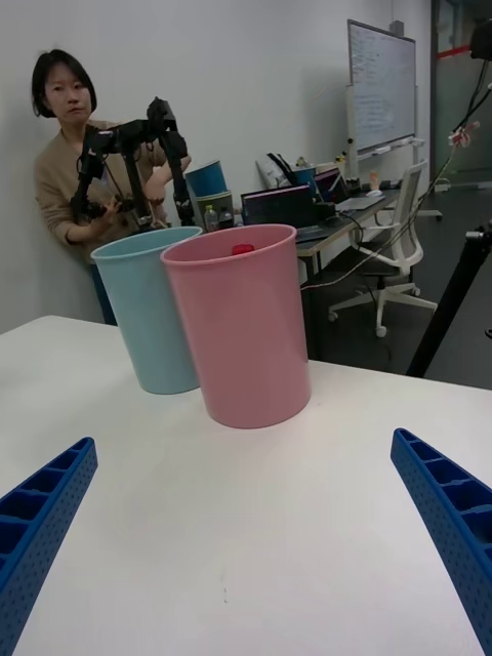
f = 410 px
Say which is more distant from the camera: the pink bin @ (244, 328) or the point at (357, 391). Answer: The point at (357, 391), it's more distant.
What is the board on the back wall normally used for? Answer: It is a whiteboard, used for writing and drawing notes with markers.
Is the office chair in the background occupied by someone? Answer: No, nobody is sitting in the office chair.
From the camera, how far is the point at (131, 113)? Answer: I'd say 1.80 m.
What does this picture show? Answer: Two bins, one pink and one light blue, stand on a white table in an office, with a person and a black robotic arm behind them and blue gripper fingers in the foreground.
